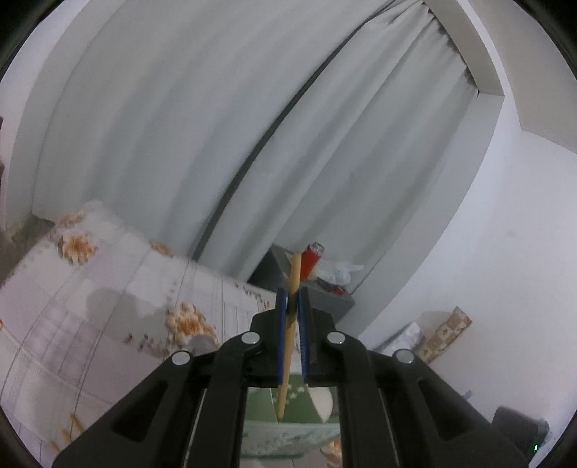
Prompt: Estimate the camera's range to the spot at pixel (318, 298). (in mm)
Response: The camera is 1062 mm from the spot at pixel (318, 298).

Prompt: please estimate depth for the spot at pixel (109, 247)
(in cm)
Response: The depth is 33.7 cm.

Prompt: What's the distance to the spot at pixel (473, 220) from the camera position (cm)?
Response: 109.7 cm from the camera.

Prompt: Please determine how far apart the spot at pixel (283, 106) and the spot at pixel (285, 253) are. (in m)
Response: That's roughly 0.746 m.

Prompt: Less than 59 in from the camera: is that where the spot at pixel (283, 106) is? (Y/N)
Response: Y

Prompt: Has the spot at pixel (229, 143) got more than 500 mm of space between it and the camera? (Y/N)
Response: Y

